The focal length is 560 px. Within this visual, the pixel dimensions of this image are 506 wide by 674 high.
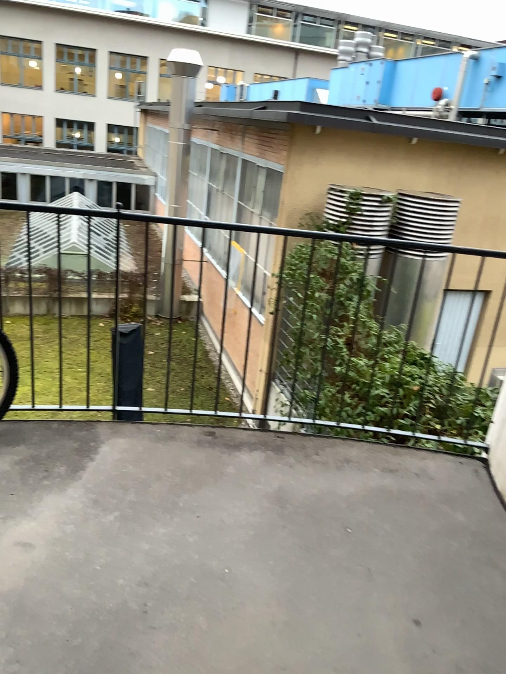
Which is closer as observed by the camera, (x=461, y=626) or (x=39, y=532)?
(x=461, y=626)

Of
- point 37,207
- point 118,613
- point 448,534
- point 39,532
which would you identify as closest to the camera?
point 118,613

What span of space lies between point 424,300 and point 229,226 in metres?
0.99

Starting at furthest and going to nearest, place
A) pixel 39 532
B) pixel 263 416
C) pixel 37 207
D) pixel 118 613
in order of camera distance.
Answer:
pixel 263 416
pixel 37 207
pixel 39 532
pixel 118 613

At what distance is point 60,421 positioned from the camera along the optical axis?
269 centimetres

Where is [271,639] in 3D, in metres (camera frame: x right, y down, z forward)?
(0.06, 0.94, 1.69)

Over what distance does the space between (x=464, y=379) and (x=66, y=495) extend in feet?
6.26

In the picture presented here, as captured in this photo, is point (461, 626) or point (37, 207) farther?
point (37, 207)

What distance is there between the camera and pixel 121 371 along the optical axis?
2711mm

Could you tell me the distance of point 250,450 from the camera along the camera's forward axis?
8.72 ft

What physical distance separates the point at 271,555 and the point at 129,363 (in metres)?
1.16

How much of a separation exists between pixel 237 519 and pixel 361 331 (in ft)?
3.56

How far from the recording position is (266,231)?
2521 millimetres

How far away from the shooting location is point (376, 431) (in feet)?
9.31

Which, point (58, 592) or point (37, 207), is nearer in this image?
point (58, 592)

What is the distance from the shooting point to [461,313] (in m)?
2.65

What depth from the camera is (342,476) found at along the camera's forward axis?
253 cm

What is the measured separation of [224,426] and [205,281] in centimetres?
74

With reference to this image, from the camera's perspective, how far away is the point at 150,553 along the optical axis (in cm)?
196

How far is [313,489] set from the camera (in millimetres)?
2418

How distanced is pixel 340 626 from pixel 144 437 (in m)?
1.27

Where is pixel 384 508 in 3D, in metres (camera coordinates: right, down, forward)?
(0.56, 0.75, 2.35)

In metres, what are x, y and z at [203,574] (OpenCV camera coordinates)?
(-0.17, 0.83, 1.90)
